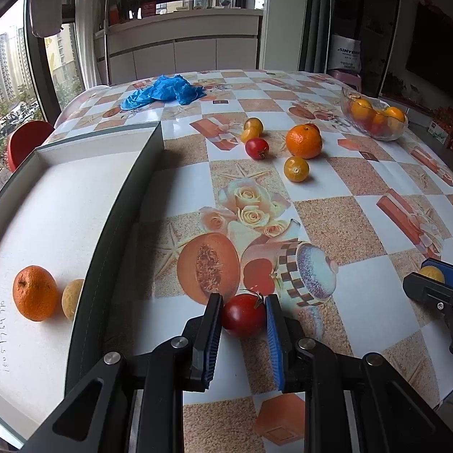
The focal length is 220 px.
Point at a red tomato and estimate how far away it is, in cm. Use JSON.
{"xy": [244, 317], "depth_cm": 10.8}
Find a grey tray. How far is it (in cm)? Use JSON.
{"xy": [123, 199], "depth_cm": 13.8}
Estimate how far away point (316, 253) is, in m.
0.154
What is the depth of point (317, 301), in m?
0.132
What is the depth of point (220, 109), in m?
0.295
